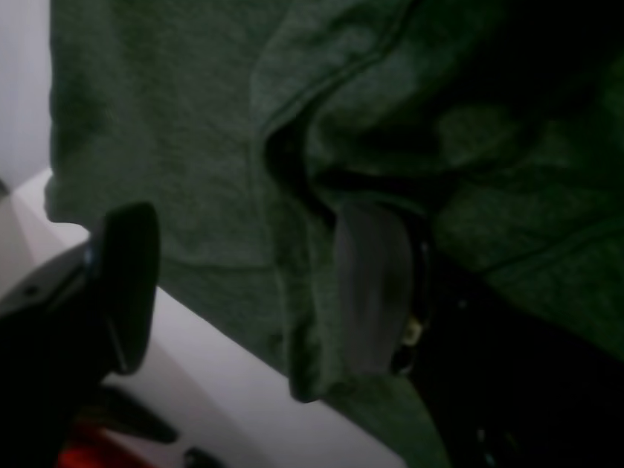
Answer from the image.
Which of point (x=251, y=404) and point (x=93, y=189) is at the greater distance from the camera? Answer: Point (x=251, y=404).
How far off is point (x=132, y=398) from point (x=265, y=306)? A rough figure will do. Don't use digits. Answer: Seventeen inches.
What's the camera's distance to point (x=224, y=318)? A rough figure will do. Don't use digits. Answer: Ten inches.
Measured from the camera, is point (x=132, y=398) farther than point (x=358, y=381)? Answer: Yep.
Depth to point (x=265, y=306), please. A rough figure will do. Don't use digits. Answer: Nine inches.
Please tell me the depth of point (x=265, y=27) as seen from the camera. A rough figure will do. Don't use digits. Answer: Five inches.
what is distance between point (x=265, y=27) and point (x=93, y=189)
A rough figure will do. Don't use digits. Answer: Six inches.
